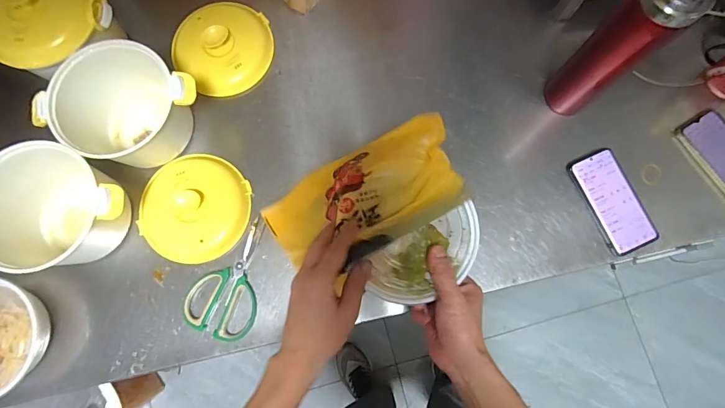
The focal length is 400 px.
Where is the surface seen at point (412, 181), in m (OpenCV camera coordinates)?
(0.059, -0.026, 0.466)

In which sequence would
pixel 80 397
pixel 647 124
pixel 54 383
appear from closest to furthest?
pixel 54 383
pixel 647 124
pixel 80 397

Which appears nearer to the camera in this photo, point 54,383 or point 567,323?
point 54,383

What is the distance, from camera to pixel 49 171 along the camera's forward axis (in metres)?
0.606

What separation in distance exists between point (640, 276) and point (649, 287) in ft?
0.141

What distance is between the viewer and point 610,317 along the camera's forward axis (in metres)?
1.332

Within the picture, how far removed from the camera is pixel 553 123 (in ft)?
2.213

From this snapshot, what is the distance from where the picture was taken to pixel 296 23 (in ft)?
2.299

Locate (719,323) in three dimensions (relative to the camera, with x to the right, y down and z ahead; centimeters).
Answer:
(119.7, 40.0, 132.8)

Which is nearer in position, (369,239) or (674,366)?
(369,239)

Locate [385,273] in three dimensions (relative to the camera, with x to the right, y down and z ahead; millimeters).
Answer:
(27, 80, 451)

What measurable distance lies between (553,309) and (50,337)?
4.467ft

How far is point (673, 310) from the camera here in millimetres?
1322

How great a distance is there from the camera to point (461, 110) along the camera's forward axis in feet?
2.215

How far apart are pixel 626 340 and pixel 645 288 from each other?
203mm

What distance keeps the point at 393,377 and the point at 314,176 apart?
0.979m

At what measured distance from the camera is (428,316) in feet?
1.528

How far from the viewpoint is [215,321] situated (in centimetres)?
60.2

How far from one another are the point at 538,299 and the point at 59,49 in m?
1.412

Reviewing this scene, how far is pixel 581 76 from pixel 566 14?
16.3cm

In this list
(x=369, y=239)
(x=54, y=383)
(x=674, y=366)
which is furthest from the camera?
(x=674, y=366)

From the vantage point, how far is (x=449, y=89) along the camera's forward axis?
2.271ft

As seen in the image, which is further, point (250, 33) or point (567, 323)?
point (567, 323)
